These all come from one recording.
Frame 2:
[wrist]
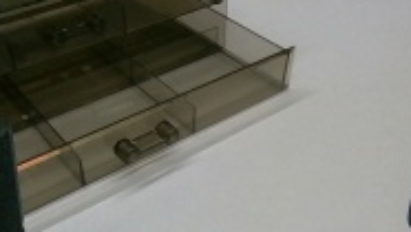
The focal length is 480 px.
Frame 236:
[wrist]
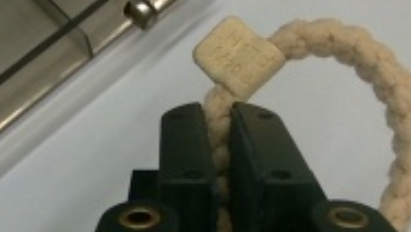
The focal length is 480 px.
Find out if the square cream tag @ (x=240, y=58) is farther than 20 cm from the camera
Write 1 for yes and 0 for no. 0
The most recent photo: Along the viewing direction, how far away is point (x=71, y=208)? I'd say 17.7 cm.
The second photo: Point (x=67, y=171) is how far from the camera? Looks like 18.3 cm.
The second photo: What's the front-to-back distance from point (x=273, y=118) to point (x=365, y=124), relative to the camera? Depth difference is 9.1 cm.
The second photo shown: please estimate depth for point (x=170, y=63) Approximately 20.5 cm.
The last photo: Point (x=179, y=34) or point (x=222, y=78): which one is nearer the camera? Point (x=222, y=78), by the look of it.
